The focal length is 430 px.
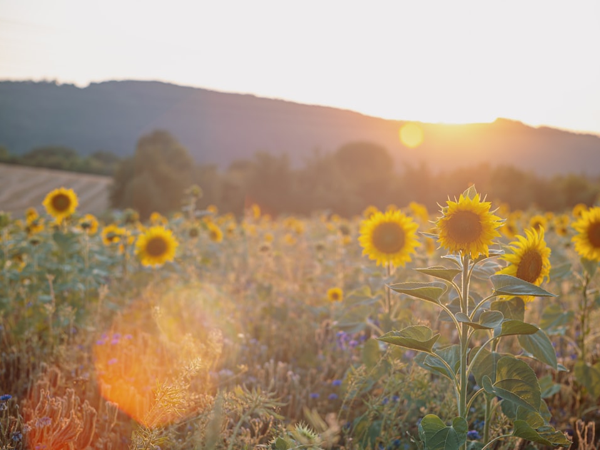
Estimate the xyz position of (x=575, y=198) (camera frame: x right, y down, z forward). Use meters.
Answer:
(19.43, -1.89, 29.78)

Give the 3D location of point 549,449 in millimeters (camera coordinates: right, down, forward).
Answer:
(1471, 1320, 2494)

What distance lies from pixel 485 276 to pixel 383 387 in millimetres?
1109

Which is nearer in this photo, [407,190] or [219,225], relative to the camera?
[219,225]

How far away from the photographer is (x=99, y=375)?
281 centimetres

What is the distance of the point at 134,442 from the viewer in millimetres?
1513

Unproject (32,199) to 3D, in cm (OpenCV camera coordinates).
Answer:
(-1600, -153, 2557)

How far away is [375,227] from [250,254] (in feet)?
14.0

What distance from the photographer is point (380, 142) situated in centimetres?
7407

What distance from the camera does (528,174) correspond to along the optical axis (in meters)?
35.0

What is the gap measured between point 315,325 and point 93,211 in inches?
1148

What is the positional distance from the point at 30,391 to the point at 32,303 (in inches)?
62.6

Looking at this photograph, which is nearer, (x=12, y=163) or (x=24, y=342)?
(x=24, y=342)

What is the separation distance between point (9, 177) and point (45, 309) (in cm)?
3204

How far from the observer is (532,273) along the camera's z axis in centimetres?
194

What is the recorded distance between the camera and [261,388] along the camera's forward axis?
106 inches

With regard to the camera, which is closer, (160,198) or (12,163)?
(160,198)

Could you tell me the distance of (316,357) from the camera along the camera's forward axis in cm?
342

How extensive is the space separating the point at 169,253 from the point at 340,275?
178cm

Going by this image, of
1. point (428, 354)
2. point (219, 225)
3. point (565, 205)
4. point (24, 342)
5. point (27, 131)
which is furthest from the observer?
point (27, 131)

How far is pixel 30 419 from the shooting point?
2292mm

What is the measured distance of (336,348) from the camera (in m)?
3.56

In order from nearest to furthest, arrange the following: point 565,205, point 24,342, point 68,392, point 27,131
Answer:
point 68,392, point 24,342, point 565,205, point 27,131
